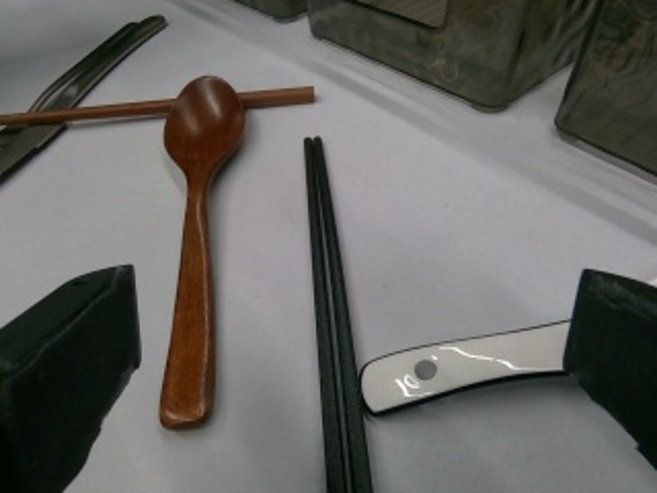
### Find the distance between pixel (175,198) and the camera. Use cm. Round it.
20 centimeters.

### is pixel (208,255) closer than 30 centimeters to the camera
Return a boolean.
True

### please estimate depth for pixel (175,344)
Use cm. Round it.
15 centimeters.

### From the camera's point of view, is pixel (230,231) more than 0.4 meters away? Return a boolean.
False

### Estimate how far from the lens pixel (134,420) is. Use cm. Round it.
14 centimeters.

